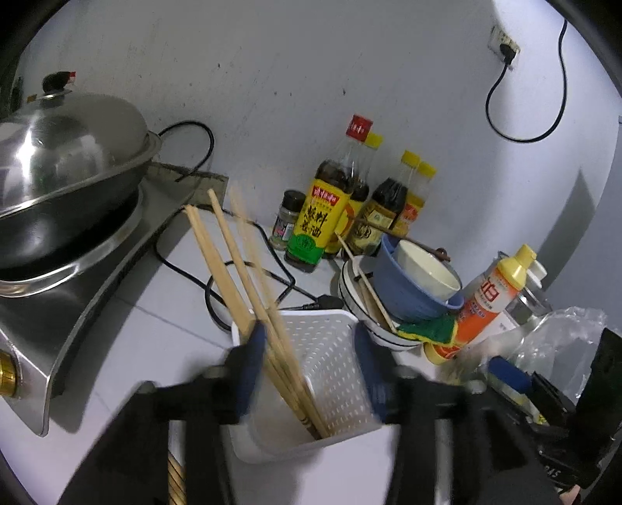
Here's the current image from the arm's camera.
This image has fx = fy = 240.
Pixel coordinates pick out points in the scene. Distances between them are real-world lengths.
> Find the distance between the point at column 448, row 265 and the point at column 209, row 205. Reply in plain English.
51.8 centimetres or so.
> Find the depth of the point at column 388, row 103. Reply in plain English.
34.2 centimetres, roughly.
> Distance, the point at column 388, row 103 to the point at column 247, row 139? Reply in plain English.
26.8 centimetres or so.
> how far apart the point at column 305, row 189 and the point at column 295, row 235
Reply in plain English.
The distance is about 12.4 centimetres.
